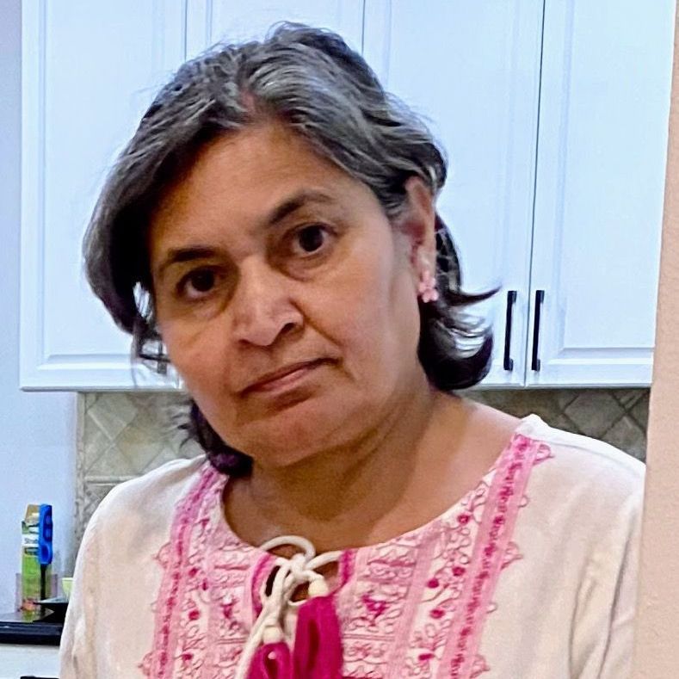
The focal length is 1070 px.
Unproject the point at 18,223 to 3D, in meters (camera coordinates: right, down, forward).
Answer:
(-0.79, -0.28, 2.62)

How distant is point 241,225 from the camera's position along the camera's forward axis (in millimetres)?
824

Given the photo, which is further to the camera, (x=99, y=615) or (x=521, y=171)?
(x=521, y=171)

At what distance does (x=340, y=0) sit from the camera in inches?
84.9

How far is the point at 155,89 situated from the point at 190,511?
1.32 ft

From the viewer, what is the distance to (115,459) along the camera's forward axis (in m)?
2.55

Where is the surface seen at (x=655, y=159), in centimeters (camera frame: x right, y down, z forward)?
(61, -35, 207)

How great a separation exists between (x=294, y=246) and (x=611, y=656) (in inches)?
15.6

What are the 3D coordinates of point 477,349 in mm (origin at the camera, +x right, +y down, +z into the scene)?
(132, 10, 1025)

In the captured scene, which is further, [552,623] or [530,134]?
[530,134]

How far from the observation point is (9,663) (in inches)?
81.6

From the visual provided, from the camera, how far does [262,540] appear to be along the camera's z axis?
3.20ft

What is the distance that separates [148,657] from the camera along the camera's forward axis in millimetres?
965

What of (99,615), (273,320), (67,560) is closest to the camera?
(273,320)

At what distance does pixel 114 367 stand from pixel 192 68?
139 centimetres

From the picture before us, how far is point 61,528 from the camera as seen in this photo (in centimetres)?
256

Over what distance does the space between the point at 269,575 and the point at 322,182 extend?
1.13 ft

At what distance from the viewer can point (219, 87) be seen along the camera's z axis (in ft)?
2.84

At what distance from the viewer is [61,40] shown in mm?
2219

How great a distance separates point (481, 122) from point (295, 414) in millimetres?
1390

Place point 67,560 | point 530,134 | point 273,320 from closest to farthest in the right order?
point 273,320 → point 530,134 → point 67,560

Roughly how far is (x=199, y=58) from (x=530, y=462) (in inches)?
17.4
